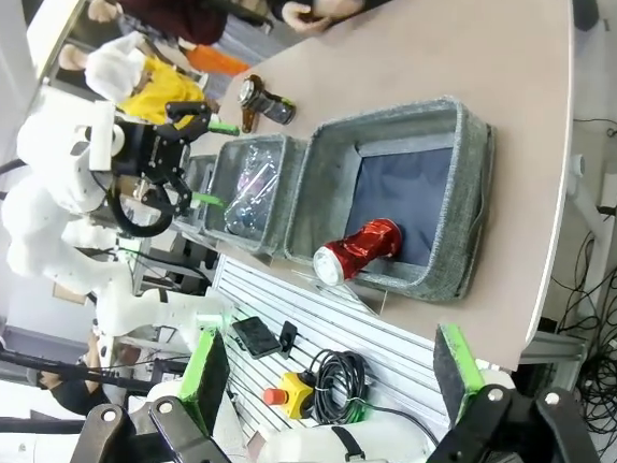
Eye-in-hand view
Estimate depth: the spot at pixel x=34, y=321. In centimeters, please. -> 480.5 cm
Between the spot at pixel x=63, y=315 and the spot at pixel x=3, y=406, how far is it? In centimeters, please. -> 220.4 cm
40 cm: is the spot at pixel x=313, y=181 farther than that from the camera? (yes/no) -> Yes
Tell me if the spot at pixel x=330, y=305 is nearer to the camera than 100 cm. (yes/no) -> Yes
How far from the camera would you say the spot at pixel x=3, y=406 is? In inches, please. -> 118.6 in
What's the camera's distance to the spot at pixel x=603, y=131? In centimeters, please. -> 120.8 cm
